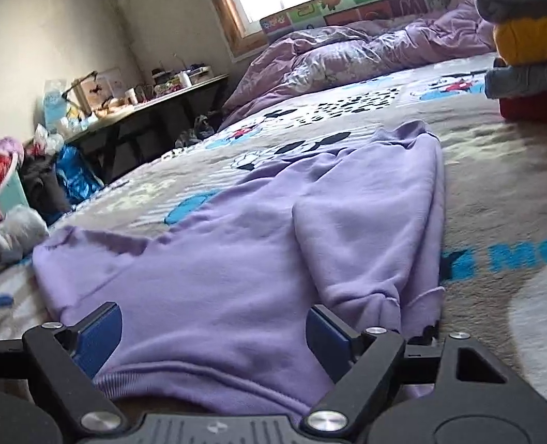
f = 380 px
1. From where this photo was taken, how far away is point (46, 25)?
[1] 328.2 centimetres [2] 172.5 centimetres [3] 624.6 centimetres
2
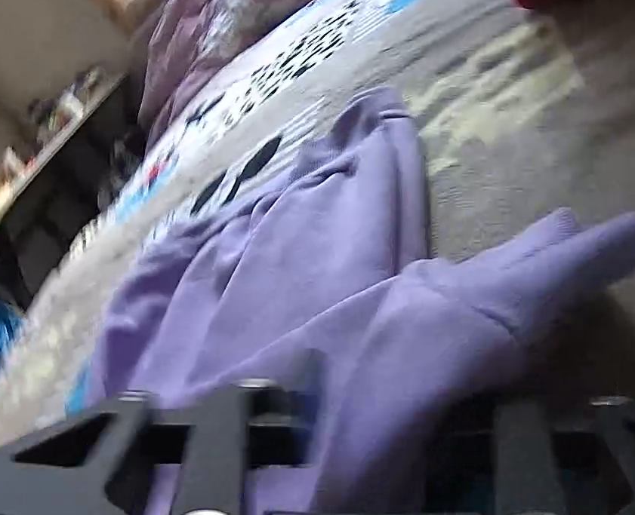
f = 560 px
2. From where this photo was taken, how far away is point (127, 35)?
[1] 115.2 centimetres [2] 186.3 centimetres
2
